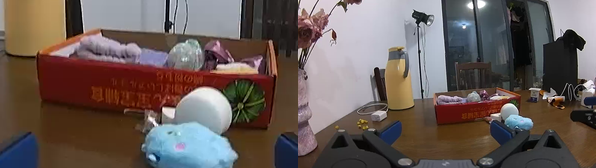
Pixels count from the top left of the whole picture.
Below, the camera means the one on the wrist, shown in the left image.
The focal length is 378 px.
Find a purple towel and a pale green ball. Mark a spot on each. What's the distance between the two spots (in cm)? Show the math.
Purple towel: pixel (106, 47), depth ≈ 60.4 cm
Pale green ball: pixel (185, 55), depth ≈ 62.2 cm
Offset across the image ≈ 13.0 cm
Depth offset = 62.2 - 60.4 = 1.8 cm
Total distance = sqrt(offset across the image^2 + depth offset^2) = sqrt(13.0^2 + 1.8^2) = 13.1 cm
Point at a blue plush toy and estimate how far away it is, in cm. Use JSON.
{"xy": [189, 153], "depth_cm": 32.9}
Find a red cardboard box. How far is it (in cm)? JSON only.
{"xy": [106, 81], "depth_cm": 49.2}
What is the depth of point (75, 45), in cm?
62.6
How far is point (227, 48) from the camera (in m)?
0.667
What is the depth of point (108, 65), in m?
0.486
